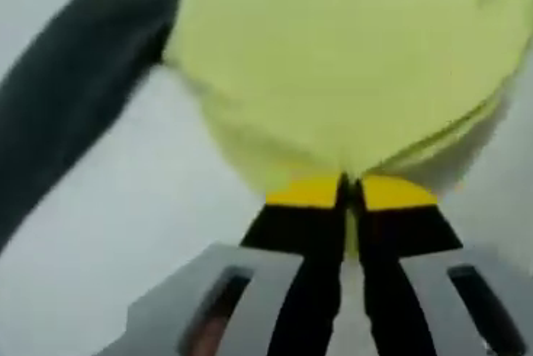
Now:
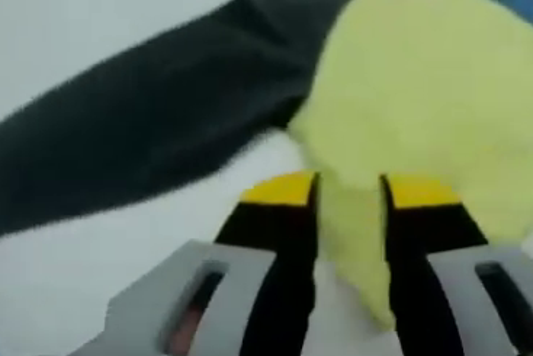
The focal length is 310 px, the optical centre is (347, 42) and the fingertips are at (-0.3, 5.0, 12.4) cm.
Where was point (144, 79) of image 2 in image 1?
[46, 69]
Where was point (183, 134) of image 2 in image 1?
[84, 99]
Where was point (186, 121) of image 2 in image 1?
[83, 86]
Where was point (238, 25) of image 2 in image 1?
out of view
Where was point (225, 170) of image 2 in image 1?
[122, 119]
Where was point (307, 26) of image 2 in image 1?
out of view
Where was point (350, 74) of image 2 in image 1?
out of view
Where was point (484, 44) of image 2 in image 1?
out of view
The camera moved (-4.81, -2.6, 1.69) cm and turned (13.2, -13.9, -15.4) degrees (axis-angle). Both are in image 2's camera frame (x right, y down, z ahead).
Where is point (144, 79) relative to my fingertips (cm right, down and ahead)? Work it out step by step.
Match in image 1: (46, 69)
Lens distortion: too large to triangulate
Depth ≈ 19.1 cm
Right of the camera ≈ -14.9 cm
Down from the camera ≈ 2.7 cm
From the fingertips = (right, down, depth) - fingertips = (-14.9, 2.7, 19.1) - (-0.3, 5.0, 12.4) = (-14.6, -2.3, 6.7) cm
If I closed now, would that point be between the fingertips? no
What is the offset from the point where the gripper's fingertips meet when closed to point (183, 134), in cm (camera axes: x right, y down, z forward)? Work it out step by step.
Match in image 1: (84, 99)
Lens distortion: too large to triangulate
Depth ≈ 17.4 cm
Right of the camera ≈ -10.6 cm
Down from the camera ≈ 5.9 cm
From the fingertips = (right, down, depth) - fingertips = (-10.6, 5.9, 17.4) - (-0.3, 5.0, 12.4) = (-10.3, 0.9, 5.0) cm
If I closed now, would that point be between the fingertips? no
